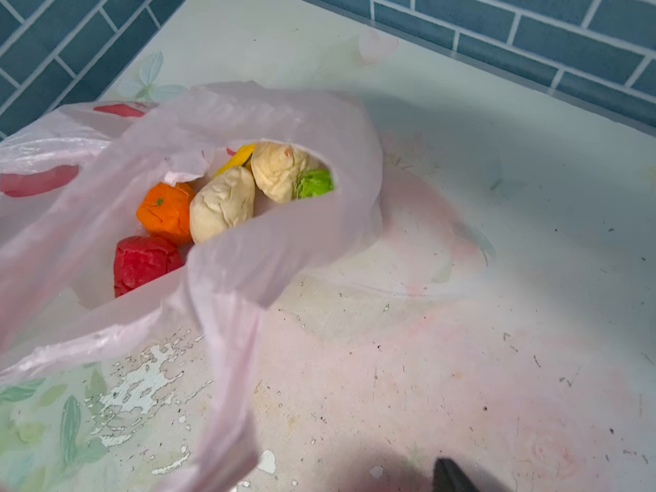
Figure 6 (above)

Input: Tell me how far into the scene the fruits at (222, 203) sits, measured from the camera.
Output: roughly 33.0 centimeters
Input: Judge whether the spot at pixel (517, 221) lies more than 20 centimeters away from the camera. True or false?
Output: true
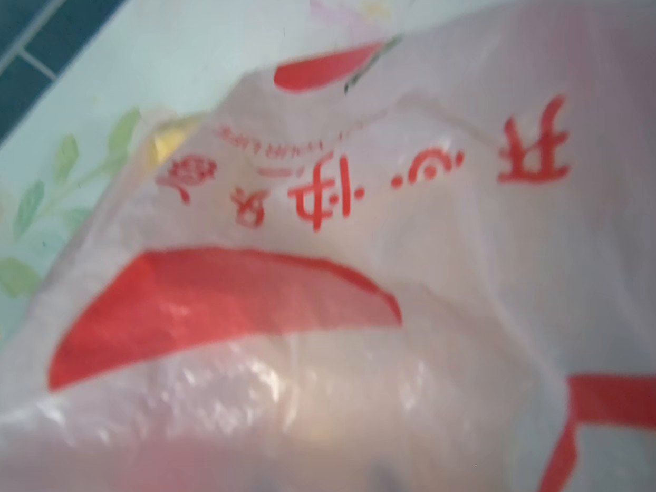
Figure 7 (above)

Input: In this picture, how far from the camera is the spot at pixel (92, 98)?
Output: roughly 29.5 centimeters
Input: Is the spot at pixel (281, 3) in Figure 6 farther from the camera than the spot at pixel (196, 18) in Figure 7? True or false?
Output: true
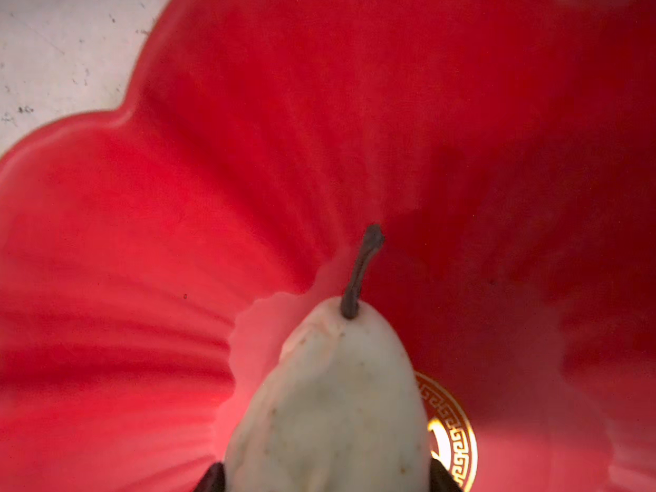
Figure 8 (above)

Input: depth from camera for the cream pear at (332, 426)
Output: roughly 7.5 centimeters
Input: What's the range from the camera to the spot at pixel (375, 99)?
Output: roughly 8.6 centimeters
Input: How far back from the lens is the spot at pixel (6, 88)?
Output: roughly 14.4 centimeters
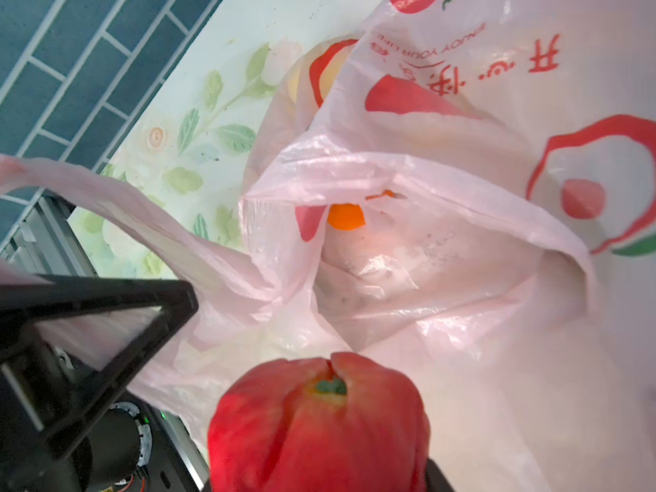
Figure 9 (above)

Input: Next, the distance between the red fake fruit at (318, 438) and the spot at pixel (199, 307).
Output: roughly 12.1 centimeters
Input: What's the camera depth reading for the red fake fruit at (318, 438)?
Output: roughly 6.9 centimeters
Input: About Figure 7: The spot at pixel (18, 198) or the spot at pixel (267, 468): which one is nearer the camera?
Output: the spot at pixel (267, 468)
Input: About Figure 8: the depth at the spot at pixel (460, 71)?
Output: roughly 7.6 centimeters
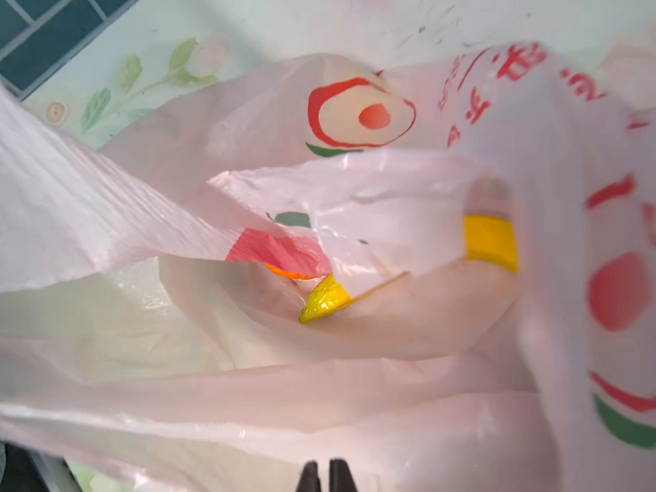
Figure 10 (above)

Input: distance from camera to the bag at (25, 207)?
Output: roughly 10.0 centimeters
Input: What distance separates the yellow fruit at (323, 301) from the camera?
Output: roughly 24.1 centimeters
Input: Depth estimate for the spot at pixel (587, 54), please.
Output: roughly 32.0 centimeters
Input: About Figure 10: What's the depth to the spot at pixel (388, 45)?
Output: roughly 34.3 centimeters
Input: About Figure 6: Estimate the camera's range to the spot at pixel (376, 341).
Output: roughly 33.9 centimeters
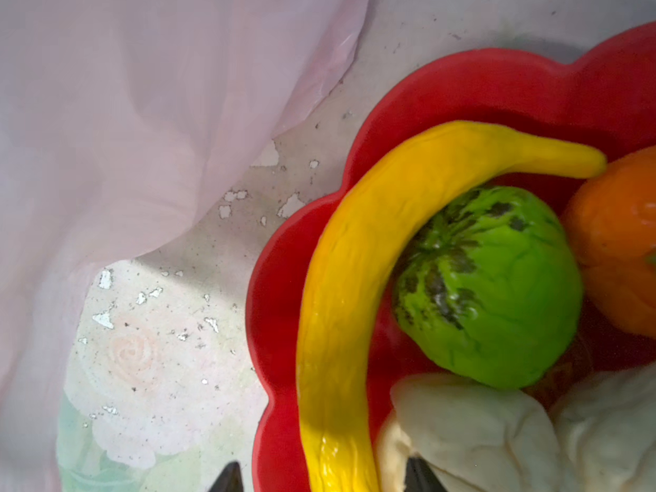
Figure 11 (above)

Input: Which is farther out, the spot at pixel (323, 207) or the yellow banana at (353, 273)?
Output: the spot at pixel (323, 207)
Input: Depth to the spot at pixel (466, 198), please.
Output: roughly 13.7 centimeters
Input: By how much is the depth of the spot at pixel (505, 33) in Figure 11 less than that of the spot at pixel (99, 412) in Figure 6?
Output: 17.3 centimeters
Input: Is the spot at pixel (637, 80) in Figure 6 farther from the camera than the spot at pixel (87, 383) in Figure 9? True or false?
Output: true
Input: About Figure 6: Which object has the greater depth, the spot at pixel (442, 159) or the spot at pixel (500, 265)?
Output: the spot at pixel (442, 159)
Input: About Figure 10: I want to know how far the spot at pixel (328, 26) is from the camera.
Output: roughly 35.7 centimeters
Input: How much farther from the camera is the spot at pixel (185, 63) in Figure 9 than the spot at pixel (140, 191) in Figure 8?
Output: 31.7 centimeters
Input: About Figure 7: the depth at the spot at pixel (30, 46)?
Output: roughly 33.0 centimeters
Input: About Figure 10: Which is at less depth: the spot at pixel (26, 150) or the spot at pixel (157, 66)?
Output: the spot at pixel (26, 150)
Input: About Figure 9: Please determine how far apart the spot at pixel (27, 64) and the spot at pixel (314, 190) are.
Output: roughly 40.0 centimeters
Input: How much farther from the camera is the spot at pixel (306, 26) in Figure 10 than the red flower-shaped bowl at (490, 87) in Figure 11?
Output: 21.9 centimeters
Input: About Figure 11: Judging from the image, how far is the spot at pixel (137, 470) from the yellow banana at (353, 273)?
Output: roughly 20.6 centimeters
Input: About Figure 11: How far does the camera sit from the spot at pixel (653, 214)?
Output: roughly 11.9 centimeters
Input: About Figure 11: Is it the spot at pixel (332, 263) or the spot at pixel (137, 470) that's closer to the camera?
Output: the spot at pixel (332, 263)
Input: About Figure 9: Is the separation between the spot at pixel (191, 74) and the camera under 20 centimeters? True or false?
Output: false
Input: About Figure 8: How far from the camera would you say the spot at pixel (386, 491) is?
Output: roughly 7.1 centimeters
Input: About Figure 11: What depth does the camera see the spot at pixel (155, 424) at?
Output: roughly 21.5 centimeters
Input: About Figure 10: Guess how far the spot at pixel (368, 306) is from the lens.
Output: roughly 25.1 centimeters
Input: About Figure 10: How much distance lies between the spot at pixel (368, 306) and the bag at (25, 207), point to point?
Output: roughly 19.6 centimeters
